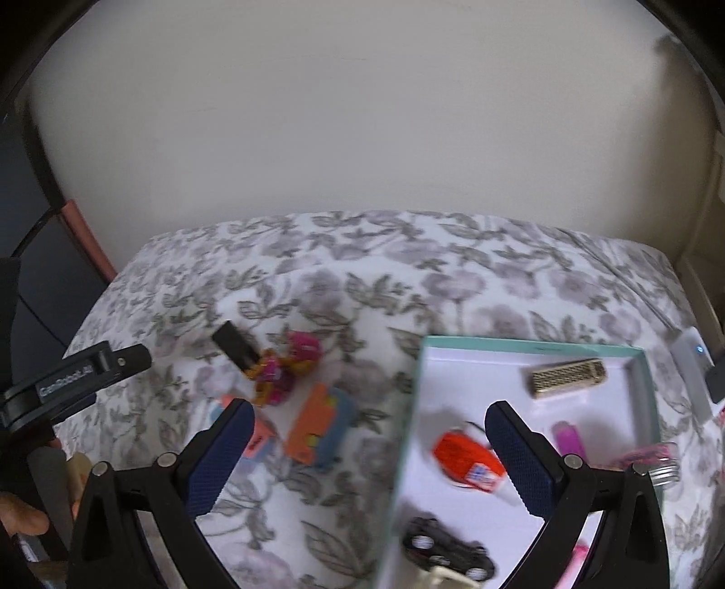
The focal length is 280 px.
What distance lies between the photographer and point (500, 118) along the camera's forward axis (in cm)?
27.2

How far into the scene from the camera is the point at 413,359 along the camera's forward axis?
0.251 m

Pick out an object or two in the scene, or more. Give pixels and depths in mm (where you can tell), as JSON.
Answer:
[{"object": "gold latticed bar", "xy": [566, 376], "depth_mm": 189}, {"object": "orange glue bottle", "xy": [469, 458], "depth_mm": 151}, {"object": "purple tube", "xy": [568, 437], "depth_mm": 164}, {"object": "metal screw lid", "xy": [659, 459]}, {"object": "plain cream wall", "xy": [362, 113], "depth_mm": 325}, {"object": "small blue light", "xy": [700, 350]}]

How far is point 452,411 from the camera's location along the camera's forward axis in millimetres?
210

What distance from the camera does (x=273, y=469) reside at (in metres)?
0.205

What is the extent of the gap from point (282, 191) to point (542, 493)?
1.767 feet

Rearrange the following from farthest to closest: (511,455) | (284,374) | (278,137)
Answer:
(278,137) → (284,374) → (511,455)

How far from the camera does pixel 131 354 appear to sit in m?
0.128

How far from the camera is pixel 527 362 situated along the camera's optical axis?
218 millimetres

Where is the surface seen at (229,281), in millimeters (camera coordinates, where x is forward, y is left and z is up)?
(385, 209, 58)

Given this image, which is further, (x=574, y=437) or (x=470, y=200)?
(x=470, y=200)

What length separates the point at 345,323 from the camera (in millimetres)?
291

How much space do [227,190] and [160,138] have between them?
0.261m

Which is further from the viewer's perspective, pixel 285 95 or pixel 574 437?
pixel 285 95

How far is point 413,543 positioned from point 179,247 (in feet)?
2.229

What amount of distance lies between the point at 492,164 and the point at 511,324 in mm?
240

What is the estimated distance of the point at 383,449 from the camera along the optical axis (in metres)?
0.204

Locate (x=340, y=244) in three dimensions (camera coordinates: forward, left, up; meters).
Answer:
(0.381, 0.037, 0.105)
